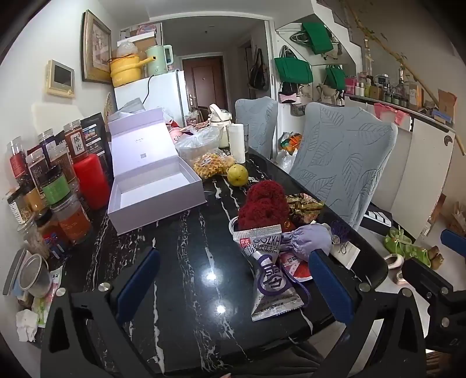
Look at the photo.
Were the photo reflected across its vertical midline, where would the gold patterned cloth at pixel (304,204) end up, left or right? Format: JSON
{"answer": "left"}

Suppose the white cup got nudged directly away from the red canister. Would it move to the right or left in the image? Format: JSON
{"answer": "right"}

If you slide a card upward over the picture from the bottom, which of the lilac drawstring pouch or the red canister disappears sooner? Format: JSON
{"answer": "the lilac drawstring pouch"}

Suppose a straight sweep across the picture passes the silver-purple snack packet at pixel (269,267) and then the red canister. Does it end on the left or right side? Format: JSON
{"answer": "left"}

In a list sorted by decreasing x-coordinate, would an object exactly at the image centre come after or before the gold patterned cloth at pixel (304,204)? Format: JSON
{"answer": "after"}

